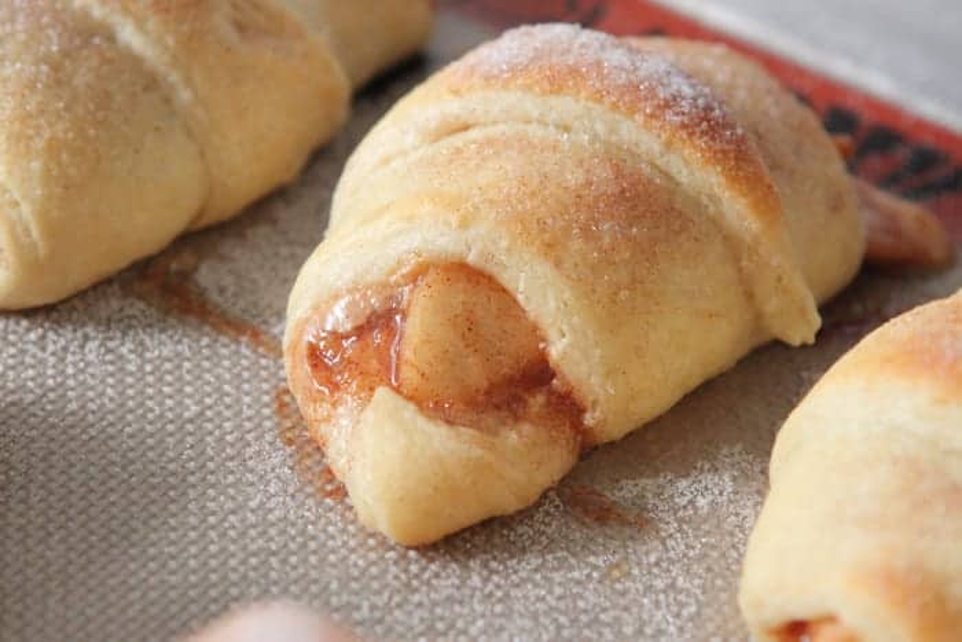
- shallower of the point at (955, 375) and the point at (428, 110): the point at (955, 375)
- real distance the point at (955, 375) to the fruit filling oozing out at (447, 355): 6.6 cm
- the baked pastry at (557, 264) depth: 26.0 cm
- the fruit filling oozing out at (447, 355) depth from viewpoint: 26.0 cm
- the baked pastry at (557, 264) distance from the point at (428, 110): 3.7 cm
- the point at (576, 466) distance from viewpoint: 27.6 cm
